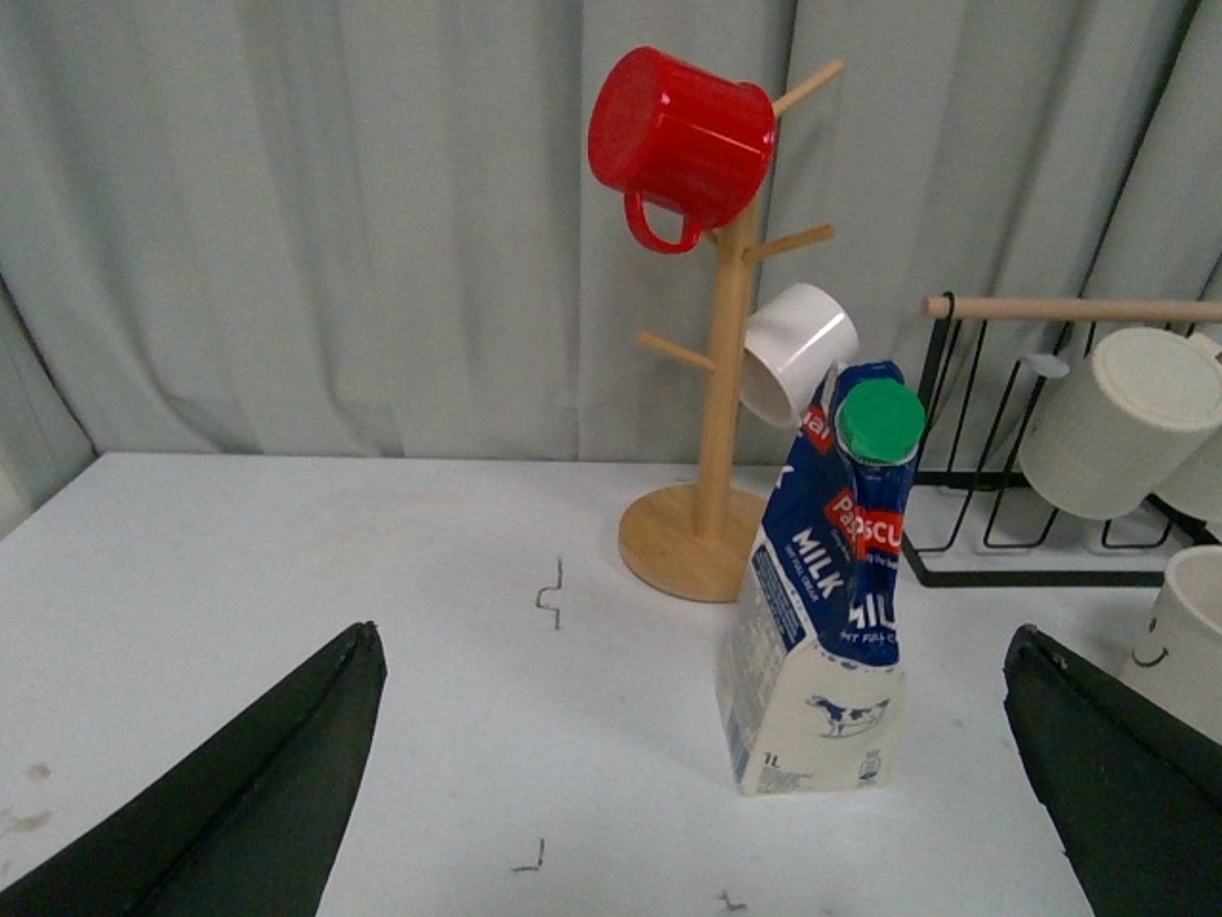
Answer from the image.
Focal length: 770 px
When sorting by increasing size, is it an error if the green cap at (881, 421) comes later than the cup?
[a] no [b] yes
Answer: b
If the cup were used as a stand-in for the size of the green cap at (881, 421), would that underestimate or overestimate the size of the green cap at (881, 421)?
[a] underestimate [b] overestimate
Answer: b
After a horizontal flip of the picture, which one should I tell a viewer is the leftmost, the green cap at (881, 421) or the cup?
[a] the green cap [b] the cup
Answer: a
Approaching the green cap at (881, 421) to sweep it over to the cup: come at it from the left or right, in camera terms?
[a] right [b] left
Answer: a
